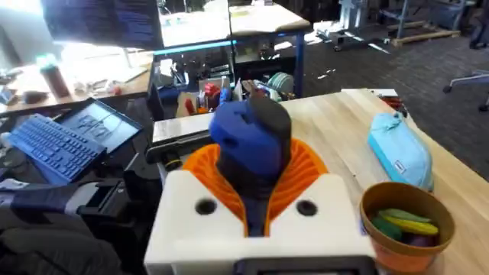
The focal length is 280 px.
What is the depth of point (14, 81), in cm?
180.7
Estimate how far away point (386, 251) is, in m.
0.459
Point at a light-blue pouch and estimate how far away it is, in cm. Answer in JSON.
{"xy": [400, 156], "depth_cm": 67.5}
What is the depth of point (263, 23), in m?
2.272
